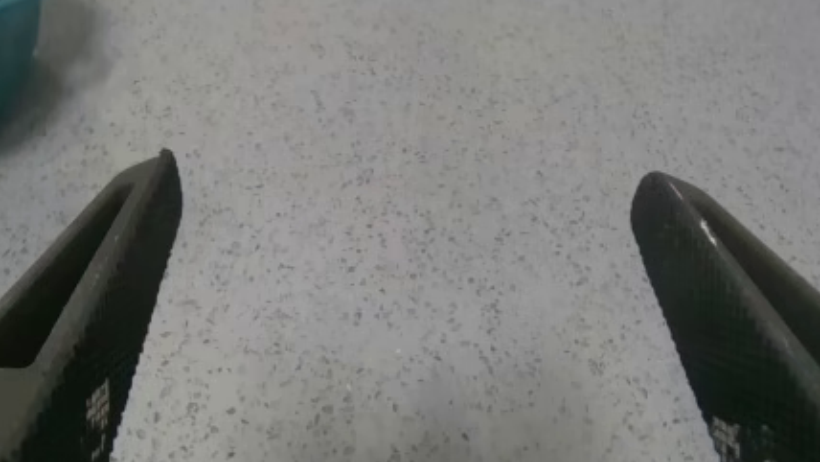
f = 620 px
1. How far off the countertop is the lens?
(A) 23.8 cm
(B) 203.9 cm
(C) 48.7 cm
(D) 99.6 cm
(A)
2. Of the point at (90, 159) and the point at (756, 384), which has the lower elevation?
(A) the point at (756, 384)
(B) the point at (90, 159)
(B)
